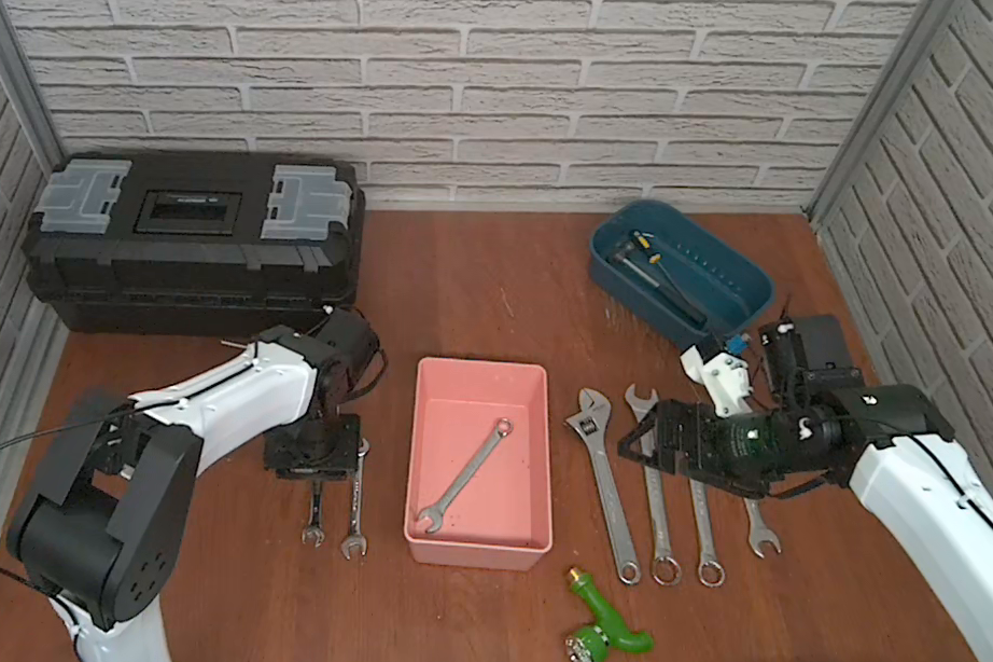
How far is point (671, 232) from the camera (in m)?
1.165
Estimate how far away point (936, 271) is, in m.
1.000
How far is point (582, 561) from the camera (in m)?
0.890
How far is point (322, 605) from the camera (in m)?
0.856
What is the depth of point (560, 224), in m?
1.217
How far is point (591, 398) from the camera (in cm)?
100.7
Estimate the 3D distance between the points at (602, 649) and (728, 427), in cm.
27.5
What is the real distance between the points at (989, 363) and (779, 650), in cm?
41.7
